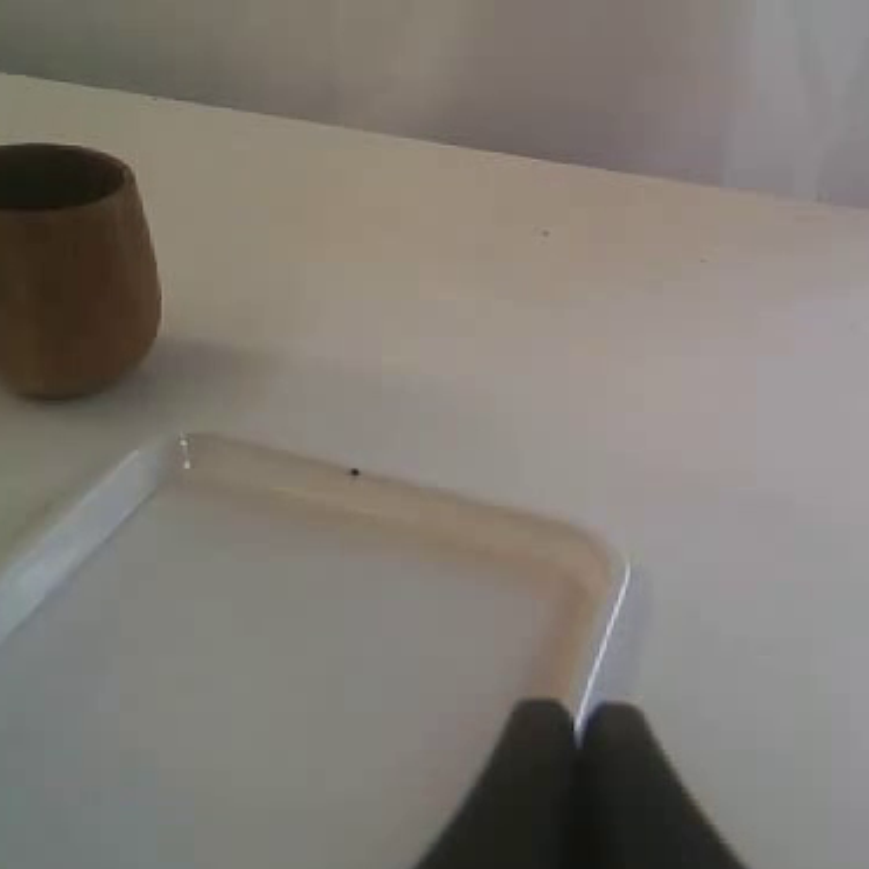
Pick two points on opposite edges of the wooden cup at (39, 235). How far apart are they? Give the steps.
Actual span ≈ 9.7 cm
Edges: (27, 143), (63, 398)
Span in pixels = sqrt((63 - 27)^2 + (398 - 143)^2) = 258 px
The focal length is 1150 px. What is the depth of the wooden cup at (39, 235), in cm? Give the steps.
Distance from the camera = focal length * actual span / span in pixels = 1150 * 9.7 / 258 = 43.2 cm
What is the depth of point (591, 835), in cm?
9.3
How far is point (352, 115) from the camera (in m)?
0.729
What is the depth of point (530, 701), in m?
0.338
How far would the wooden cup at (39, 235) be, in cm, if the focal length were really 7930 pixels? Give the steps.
Distance from the camera = focal length * actual span / span in pixels = 7930 * 9.7 / 258 = 298.1 cm
